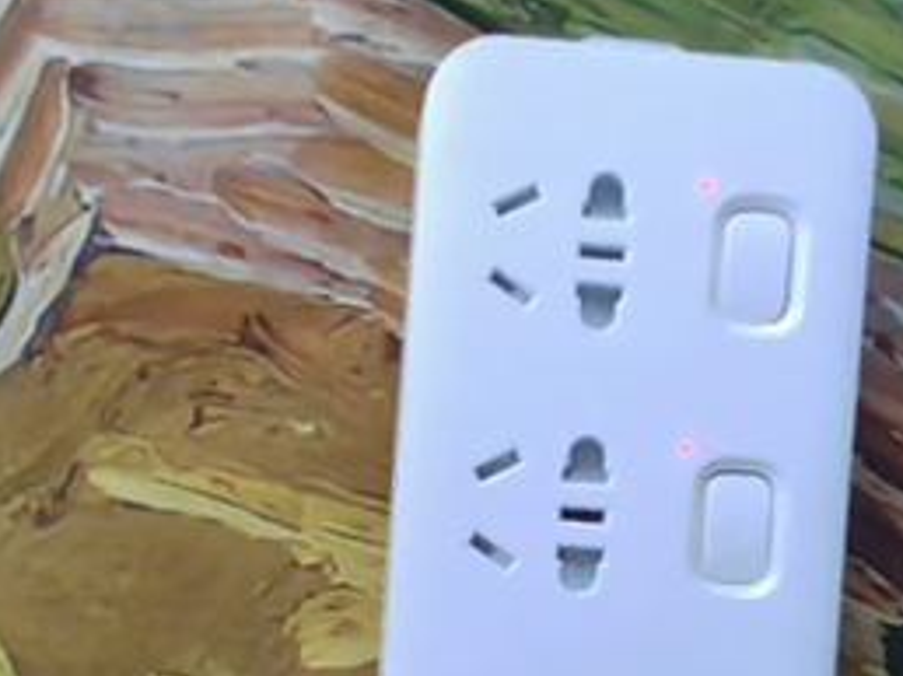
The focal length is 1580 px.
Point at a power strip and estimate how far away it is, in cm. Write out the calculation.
Location: (645, 187)
Endpoints: (393, 546), (843, 580)
Apparent span = sqrt((843 - 393)**2 + (580 - 546)**2) = 451 px
True span ~ 7.2 cm
Depth = focal length * true span / apparent span = 1580 * 7.2 / 451 = 25.2 cm
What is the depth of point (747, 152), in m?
0.25
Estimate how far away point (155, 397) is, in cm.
27.3
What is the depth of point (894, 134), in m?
0.28
